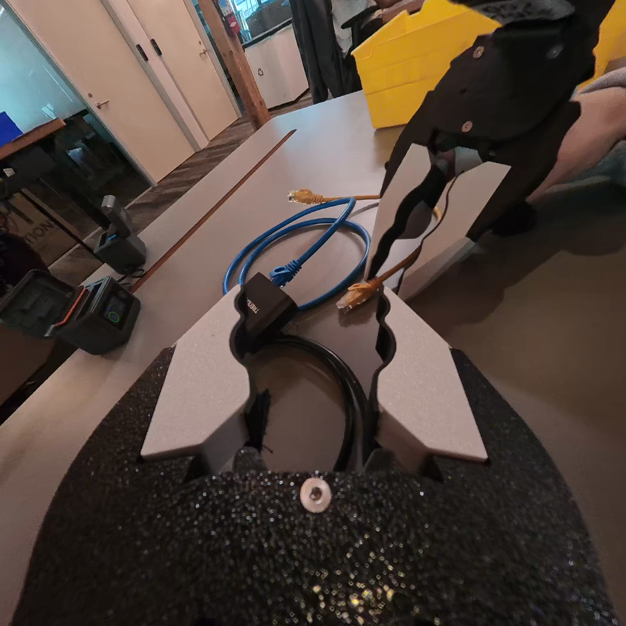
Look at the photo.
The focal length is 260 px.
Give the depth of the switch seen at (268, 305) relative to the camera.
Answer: approx. 198 mm
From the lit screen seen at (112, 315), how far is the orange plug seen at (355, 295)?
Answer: approx. 264 mm
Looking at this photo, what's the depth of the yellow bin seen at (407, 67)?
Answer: approx. 349 mm
